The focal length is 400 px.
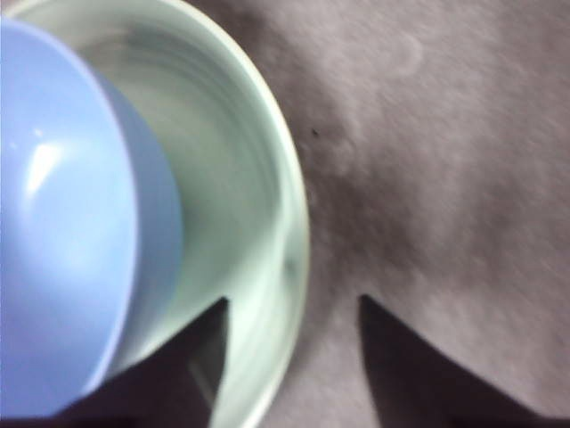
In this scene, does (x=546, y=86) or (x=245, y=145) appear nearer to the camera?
(x=546, y=86)

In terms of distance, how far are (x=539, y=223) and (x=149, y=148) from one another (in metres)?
0.128

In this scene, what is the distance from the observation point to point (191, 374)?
8.8 cm

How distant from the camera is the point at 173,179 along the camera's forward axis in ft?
0.514

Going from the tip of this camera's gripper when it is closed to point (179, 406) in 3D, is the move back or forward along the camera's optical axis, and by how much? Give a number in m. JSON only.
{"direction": "back", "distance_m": 0.040}

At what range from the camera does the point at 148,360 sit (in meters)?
0.085

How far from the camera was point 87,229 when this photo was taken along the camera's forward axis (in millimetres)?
171

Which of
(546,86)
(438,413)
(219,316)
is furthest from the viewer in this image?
(546,86)

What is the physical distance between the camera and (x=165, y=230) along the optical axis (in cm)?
13.6

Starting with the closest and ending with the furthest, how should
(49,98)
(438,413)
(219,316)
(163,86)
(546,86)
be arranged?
1. (438,413)
2. (219,316)
3. (546,86)
4. (49,98)
5. (163,86)

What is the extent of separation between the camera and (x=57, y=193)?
17.6 cm

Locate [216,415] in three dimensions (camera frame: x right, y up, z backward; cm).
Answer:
(-2.6, -7.1, -14.1)

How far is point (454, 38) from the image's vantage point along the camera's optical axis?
141 mm

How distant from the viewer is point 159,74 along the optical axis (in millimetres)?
176

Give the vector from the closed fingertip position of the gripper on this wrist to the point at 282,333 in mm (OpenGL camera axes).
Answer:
(-4, -9, -5)

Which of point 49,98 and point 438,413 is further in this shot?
point 49,98

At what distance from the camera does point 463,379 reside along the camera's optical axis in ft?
0.251

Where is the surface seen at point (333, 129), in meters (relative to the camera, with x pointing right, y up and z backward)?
(0.016, 0.031, -0.152)

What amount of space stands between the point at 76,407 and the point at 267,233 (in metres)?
0.091

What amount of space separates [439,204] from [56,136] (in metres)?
0.157

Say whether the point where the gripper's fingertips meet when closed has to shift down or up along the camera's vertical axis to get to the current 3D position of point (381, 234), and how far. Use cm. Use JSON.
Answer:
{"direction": "up", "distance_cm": 2.2}

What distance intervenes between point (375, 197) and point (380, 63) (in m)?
0.049

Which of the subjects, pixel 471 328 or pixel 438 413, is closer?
pixel 438 413

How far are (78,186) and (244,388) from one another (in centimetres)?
11.0

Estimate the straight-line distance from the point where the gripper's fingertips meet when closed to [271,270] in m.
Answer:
0.024

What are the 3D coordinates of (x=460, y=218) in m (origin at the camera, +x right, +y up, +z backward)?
(0.057, -0.002, -0.136)

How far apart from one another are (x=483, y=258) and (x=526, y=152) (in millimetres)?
37
